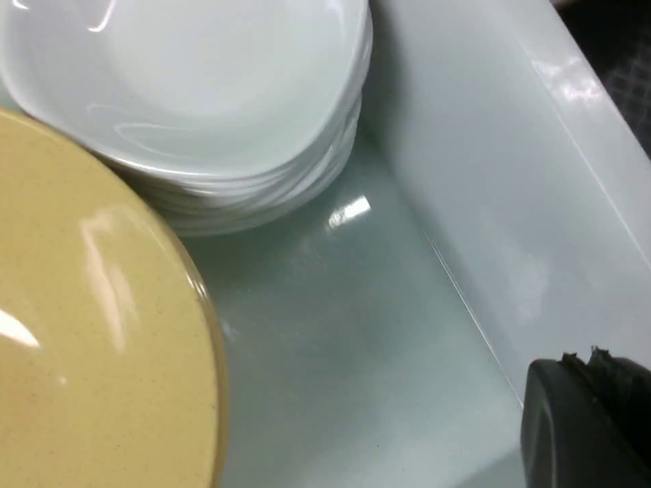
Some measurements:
7 inches — is pixel (637, 39) closer than that to the camera? Yes or no?

No.

Pixel (640, 209) and pixel (266, 50): which one is nearer to the camera?

pixel (640, 209)

Which of pixel (287, 287) and pixel (71, 267) is the camera farther from?

pixel (287, 287)

Of pixel (99, 242) and pixel (42, 388), is the latter farther from the camera? Yes or no?

Yes.

